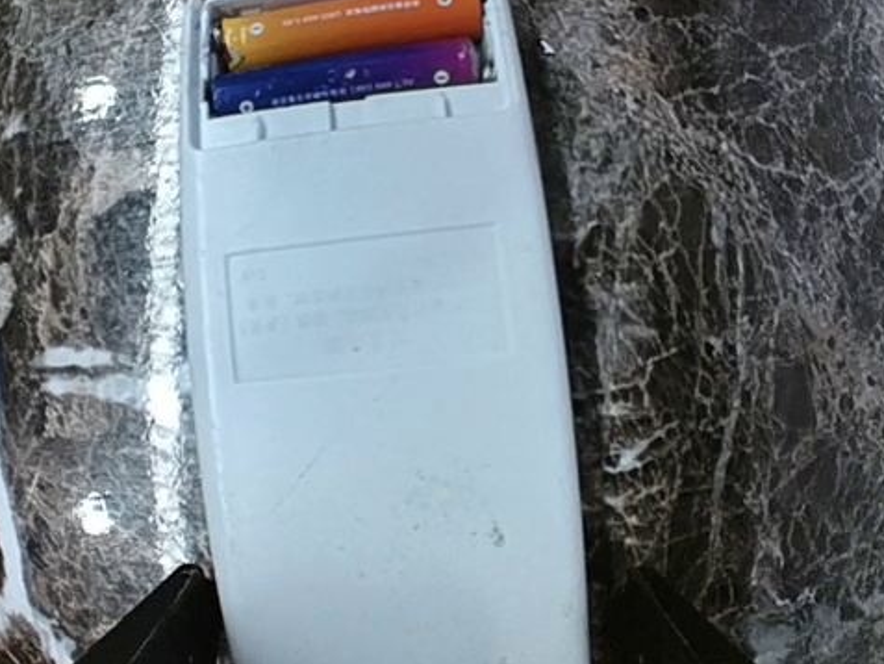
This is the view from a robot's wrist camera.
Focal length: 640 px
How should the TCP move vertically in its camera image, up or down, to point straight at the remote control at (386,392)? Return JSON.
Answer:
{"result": "up"}
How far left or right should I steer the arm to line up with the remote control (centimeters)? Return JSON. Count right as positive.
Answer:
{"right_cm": -0.4}
